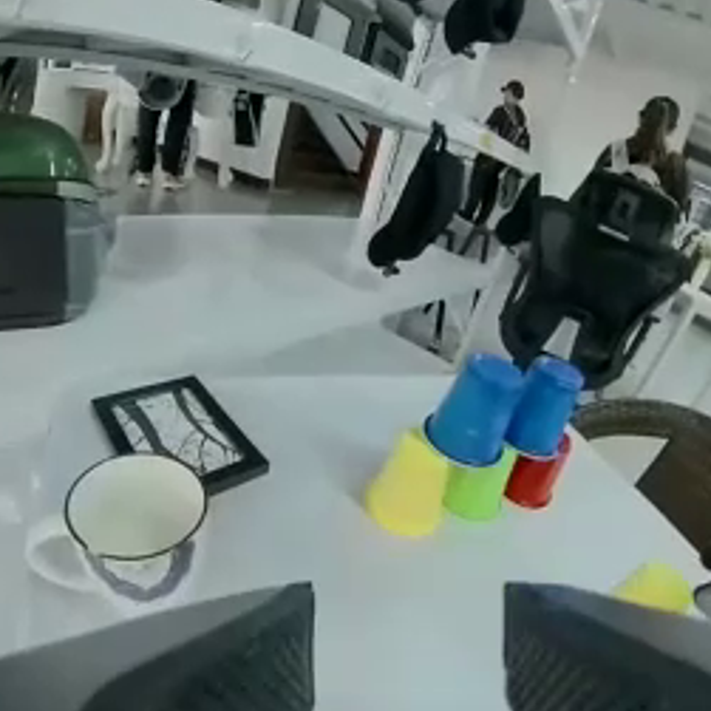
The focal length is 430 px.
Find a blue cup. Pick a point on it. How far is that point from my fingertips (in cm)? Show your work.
Where the fingertips would meet: pixel (437, 572), depth ~ 11.0 cm
Blue cup: pixel (463, 429), depth ~ 34.0 cm
Forward = object depth - fingertip depth = 34.0 - 11.0 = 23.0 cm
Right of the fingertips ~ 3.6 cm
Down from the fingertips ~ -1.1 cm
Straight-line distance = sqrt(forward**2 + right**2 + down**2) = sqrt(23.0**2 + 3.6**2 + (-1.1)**2) = 23.3 cm
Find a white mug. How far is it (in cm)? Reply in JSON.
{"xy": [123, 536], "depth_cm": 21.0}
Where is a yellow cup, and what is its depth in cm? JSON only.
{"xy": [406, 491], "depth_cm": 35.1}
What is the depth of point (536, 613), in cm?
8.6
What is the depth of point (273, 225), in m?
1.147
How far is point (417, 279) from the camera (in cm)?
115.1
